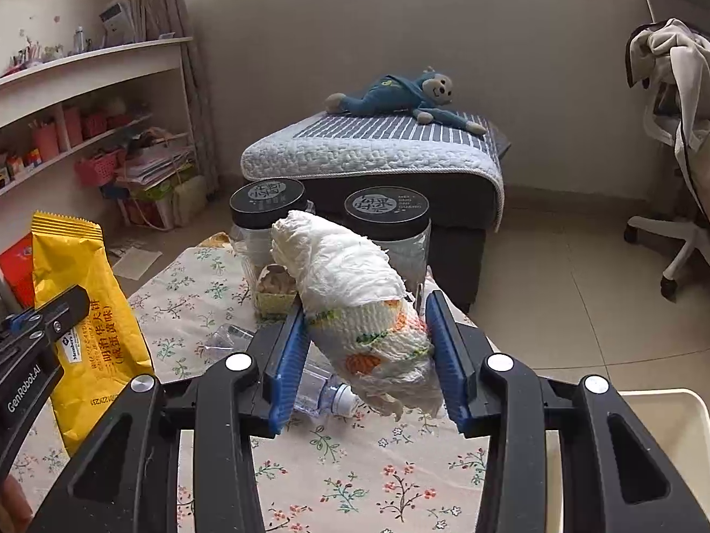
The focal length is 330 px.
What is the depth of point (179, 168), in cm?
114.1
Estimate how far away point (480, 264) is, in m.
0.66
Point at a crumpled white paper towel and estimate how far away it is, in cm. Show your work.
Position in the image: (361, 292)
Edge pixels: (311, 338), (408, 292)
Apparent size = sqrt((408 - 311)^2 + (338 - 292)^2) = 107 px
True size ≈ 3.5 cm
Depth = focal length * true size / apparent size = 330 * 3.5 / 107 = 10.8 cm
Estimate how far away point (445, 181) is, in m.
0.58
